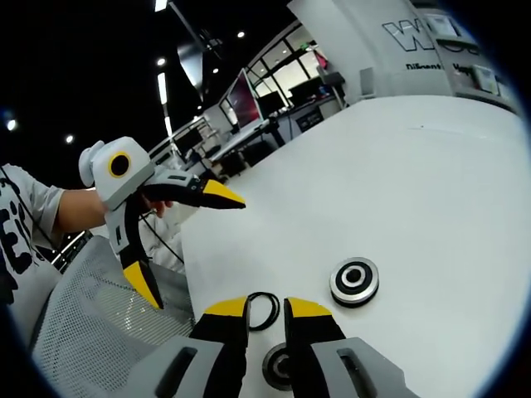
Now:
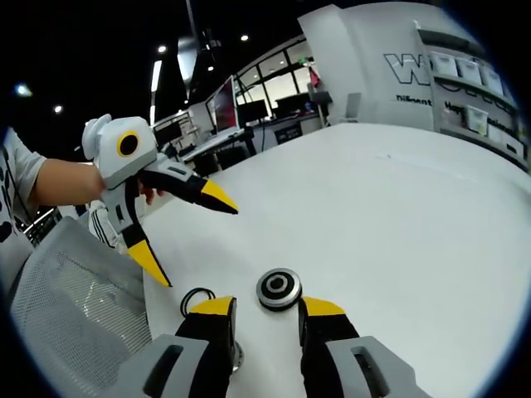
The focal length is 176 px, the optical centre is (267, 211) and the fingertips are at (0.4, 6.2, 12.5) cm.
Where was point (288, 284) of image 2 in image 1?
[366, 276]
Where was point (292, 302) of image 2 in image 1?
[370, 296]
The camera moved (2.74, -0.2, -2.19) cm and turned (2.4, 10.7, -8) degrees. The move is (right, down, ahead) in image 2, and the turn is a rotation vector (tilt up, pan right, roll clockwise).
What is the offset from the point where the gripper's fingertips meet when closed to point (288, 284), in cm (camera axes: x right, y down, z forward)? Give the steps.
In image 1: (366, 276)
Lens distortion: too large to triangulate
Depth ≈ 14.7 cm
Right of the camera ≈ 1.9 cm
Down from the camera ≈ 6.6 cm
Offset = (right, down, depth) − fingertips = (1.9, 6.6, 14.7) − (0.4, 6.2, 12.5) = (1.5, 0.4, 2.2) cm
Would the fingertips close on that exact spot? no
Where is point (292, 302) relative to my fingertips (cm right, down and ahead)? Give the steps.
In image 1: (370, 296)
Lens distortion: too large to triangulate
Depth ≈ 14.0 cm
Right of the camera ≈ 2.2 cm
Down from the camera ≈ 8.0 cm
Offset = (right, down, depth) − fingertips = (2.2, 8.0, 14.0) − (0.4, 6.2, 12.5) = (1.8, 1.8, 1.5) cm
Would the fingertips close on that exact spot? no
